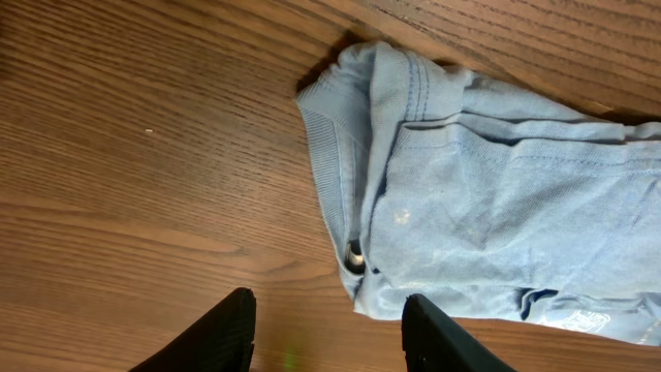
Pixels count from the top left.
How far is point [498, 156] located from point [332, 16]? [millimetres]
Approx. 104 millimetres.
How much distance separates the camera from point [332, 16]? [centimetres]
Approx. 14.7 centimetres.
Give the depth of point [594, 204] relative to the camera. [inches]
Approx. 7.1 inches.
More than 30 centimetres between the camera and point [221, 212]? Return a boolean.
False
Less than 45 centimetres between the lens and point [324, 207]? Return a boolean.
True
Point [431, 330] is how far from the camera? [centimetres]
Approx. 7.1 centimetres.
